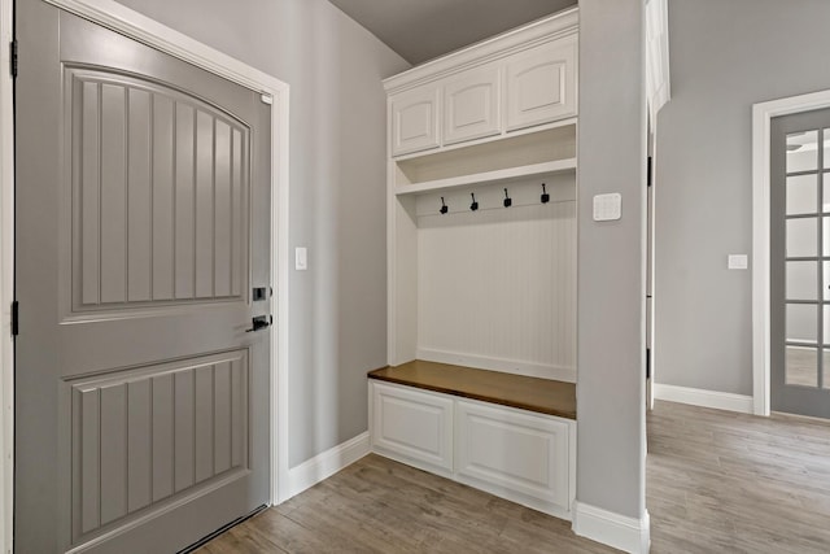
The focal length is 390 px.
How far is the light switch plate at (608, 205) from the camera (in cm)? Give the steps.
Endpoints: (592, 207), (621, 207)
True size ≈ 12.6 cm
Apparent size = 621 - 592 = 29 px
Depth = focal length × true size / apparent size = 390 × 12.6 / 29 = 169.4 cm
